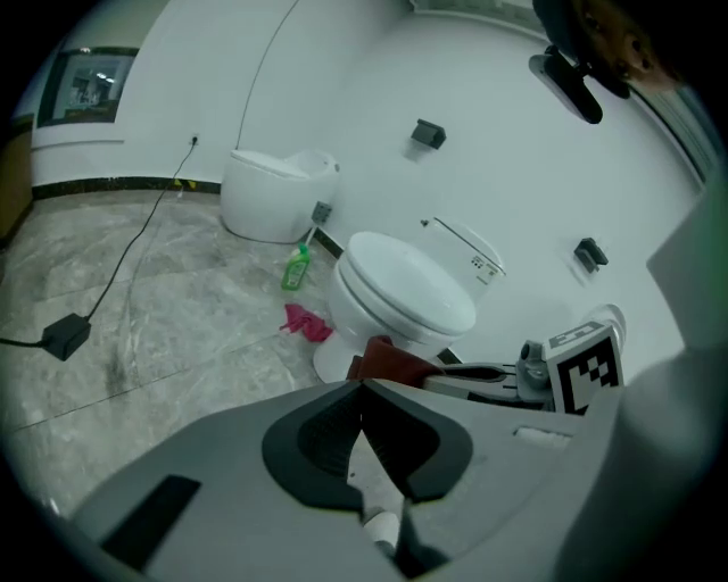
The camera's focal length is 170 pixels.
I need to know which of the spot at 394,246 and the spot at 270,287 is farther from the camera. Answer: the spot at 270,287
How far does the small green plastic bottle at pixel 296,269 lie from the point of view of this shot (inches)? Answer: approximately 28.4 in
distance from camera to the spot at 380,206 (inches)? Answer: approximately 43.2 in
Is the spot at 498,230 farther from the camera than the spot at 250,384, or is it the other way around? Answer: the spot at 498,230
